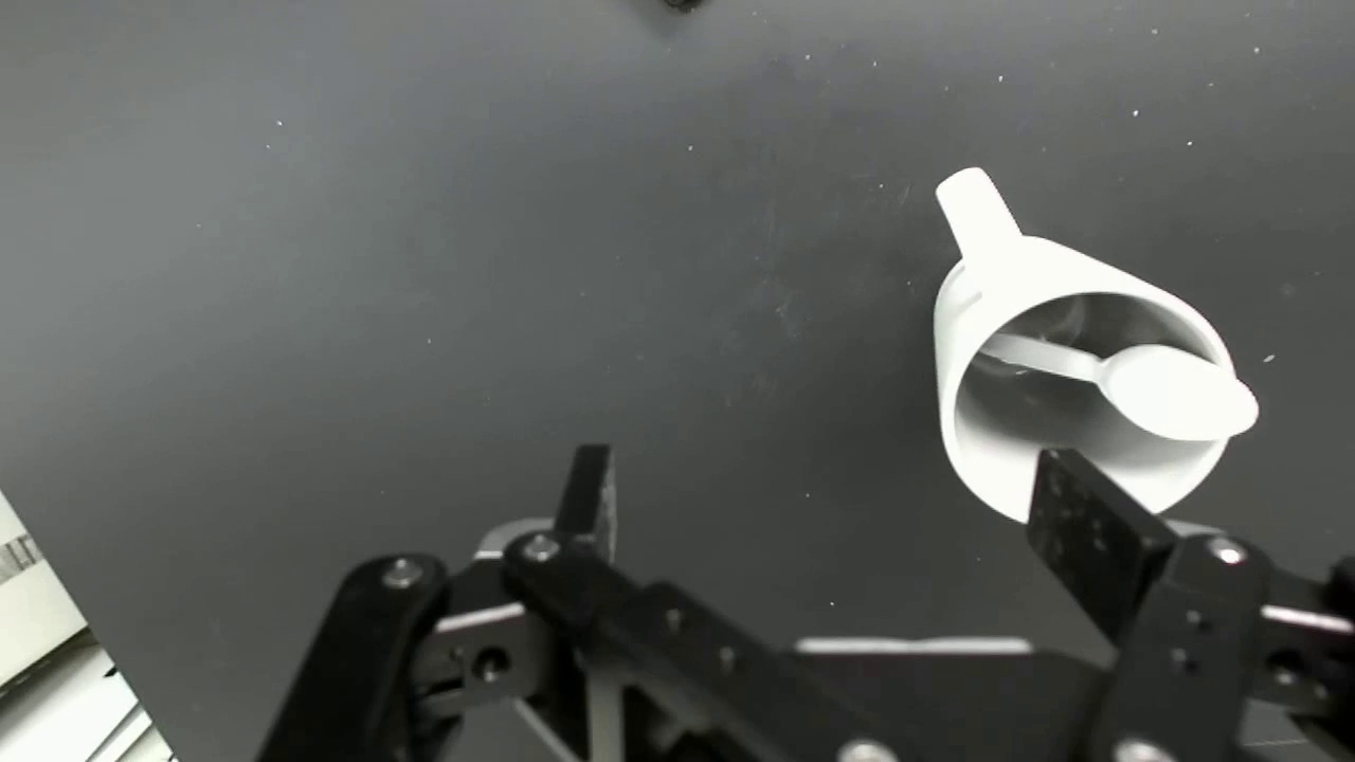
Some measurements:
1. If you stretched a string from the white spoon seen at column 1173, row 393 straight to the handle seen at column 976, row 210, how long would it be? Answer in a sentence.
It's about 8.6 centimeters.
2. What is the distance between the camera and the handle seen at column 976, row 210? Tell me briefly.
26.0 centimeters, roughly.
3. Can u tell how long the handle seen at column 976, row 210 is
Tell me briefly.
Around 3.6 centimeters, longest side.
